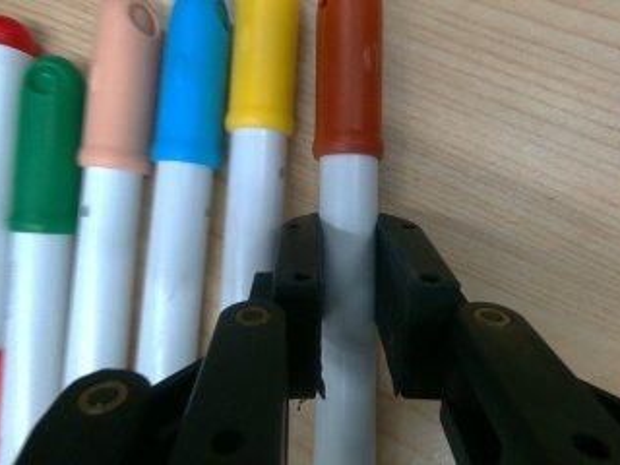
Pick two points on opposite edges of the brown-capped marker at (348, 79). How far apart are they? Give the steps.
Physical size ≈ 1.3 cm
Edges: (316, 79), (380, 79)
Apparent size = 380 - 316 = 64 px
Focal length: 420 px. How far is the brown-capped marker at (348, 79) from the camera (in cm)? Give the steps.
Depth = focal length · physical size / apparent size = 420 · 1.3 / 64 = 8.5 cm
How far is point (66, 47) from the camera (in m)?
0.123
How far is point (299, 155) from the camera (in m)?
0.117
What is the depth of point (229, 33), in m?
0.110
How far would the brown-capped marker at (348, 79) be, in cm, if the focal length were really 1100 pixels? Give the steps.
Depth = focal length · physical size / apparent size = 1100 · 1.3 / 64 = 22.3 cm
